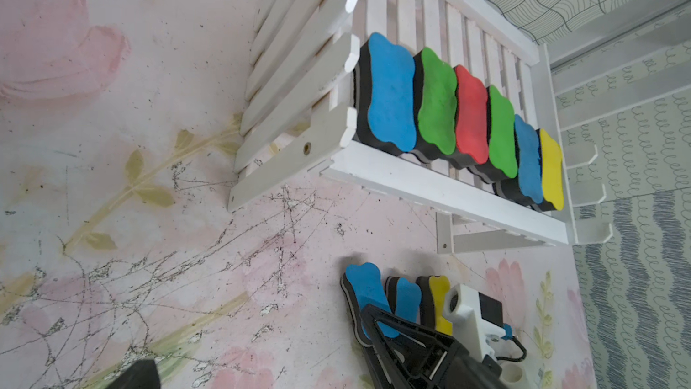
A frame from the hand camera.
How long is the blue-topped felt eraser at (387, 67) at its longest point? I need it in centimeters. Based on the photo, the length of the blue-topped felt eraser at (387, 67) is estimated at 7.2 centimetres.
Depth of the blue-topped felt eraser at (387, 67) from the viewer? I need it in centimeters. Relative to the camera, the blue-topped felt eraser at (387, 67) sits at a depth of 19.1 centimetres.
